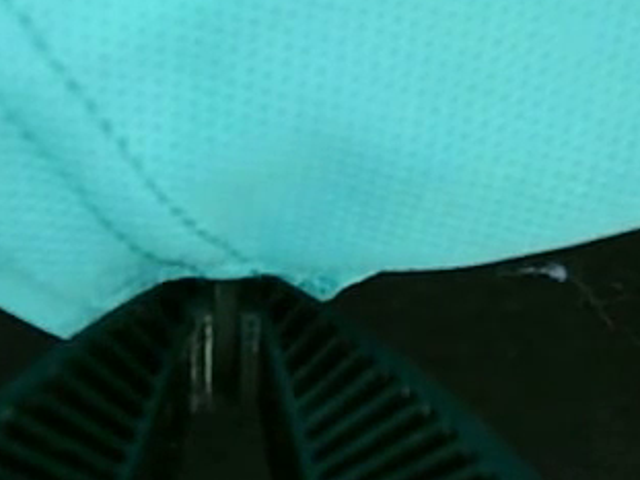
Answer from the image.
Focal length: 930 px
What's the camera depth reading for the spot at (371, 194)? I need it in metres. I'd estimate 0.122 m.
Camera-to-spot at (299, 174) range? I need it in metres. Depth: 0.119 m.
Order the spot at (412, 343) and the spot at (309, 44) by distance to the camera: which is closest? The spot at (309, 44) is in front.
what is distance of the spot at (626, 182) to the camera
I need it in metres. The camera is 0.125 m from the spot at (626, 182).
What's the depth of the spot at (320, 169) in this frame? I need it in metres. That's 0.119 m.
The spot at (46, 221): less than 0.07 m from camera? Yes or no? No.
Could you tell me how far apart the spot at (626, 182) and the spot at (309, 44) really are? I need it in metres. About 0.048 m apart.
